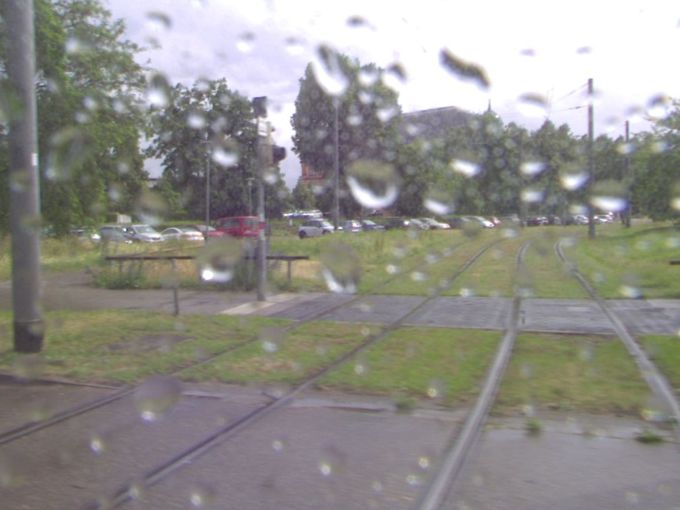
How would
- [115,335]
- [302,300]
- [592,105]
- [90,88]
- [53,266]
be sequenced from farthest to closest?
[592,105] > [90,88] > [53,266] > [302,300] > [115,335]

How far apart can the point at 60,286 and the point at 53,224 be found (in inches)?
515

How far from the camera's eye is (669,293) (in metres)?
13.7

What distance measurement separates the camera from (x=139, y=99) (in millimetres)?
29389

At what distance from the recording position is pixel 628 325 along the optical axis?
34.9 ft

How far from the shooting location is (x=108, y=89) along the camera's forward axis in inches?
1076

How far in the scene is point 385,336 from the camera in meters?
9.39

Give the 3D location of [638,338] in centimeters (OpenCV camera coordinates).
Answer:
(379, 103, 930)

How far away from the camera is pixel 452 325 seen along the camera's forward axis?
10.1 meters

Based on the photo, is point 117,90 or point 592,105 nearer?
point 117,90

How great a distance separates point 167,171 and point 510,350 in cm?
7025

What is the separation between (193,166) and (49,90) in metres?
48.7

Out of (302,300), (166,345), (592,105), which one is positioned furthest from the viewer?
(592,105)

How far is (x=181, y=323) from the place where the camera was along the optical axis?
10249 mm

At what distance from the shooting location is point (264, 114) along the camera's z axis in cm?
1326

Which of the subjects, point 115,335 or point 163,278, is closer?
point 115,335

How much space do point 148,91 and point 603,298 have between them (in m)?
22.9

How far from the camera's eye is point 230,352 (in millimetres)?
8125

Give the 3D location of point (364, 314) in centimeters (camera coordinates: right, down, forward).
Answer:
(40, 96, 1172)

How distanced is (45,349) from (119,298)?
20.0 feet

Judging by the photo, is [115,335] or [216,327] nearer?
[115,335]

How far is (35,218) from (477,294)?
373 inches

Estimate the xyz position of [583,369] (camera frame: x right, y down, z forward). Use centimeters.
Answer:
(246, 112, 734)
